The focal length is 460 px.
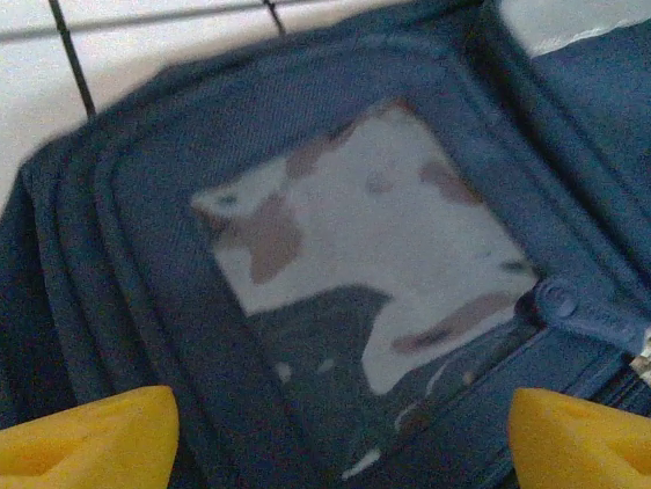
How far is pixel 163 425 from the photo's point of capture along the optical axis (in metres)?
0.088

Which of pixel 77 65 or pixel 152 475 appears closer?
pixel 152 475

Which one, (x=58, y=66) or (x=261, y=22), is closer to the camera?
(x=58, y=66)

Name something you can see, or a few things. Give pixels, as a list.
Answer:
- clear window pocket [367, 271]

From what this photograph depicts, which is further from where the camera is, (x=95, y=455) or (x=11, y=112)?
(x=11, y=112)

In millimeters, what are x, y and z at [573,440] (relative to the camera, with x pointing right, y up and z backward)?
(39, -30, -70)

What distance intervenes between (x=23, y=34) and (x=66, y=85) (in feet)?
0.103

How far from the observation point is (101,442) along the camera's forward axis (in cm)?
6.8

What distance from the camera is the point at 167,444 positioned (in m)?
0.090

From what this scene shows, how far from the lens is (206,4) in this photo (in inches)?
9.04

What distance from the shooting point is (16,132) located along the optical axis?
0.184 m

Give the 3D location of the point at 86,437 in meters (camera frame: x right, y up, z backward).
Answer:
(-0.037, -0.029, -0.070)

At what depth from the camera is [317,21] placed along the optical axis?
0.799 feet

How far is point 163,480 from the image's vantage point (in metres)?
0.089

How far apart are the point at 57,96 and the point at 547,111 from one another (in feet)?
0.633

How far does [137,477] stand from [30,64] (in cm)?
19.0

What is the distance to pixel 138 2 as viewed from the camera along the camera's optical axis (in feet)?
0.722
